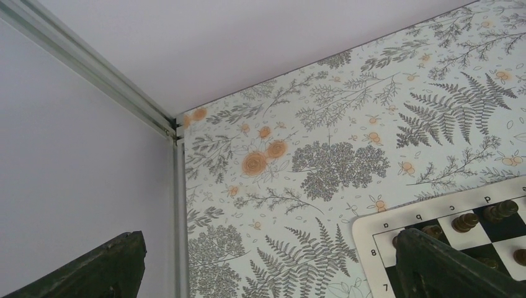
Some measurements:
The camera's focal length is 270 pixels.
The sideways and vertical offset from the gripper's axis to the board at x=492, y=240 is 23.6 cm right and 13.4 cm down.
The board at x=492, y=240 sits 30.7 cm from the gripper's fingertips.
